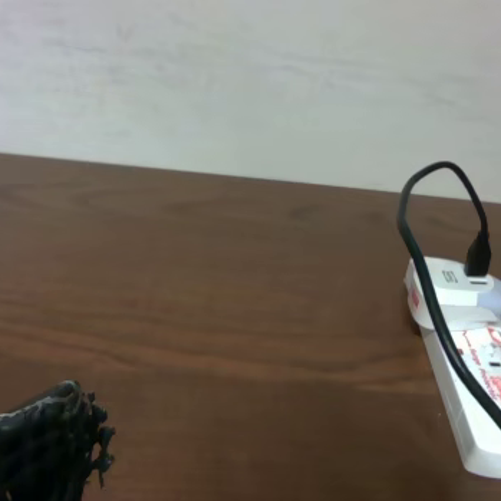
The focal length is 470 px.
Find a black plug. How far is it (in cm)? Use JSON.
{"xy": [480, 250], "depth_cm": 34.5}
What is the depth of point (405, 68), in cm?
53.9
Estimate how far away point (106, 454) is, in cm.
25.1
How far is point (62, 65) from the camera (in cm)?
52.2
